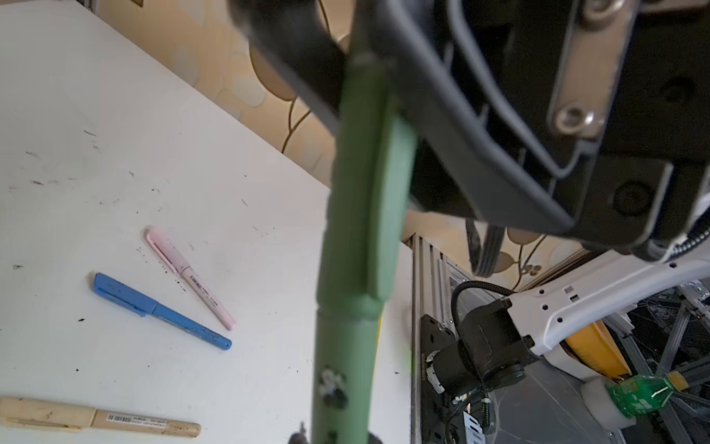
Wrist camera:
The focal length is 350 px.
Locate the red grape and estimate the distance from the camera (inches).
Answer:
not in the image
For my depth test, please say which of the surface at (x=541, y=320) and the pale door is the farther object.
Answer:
pale door not found
What's the camera's distance to the dark green pen?
Answer:
about 2.4 in
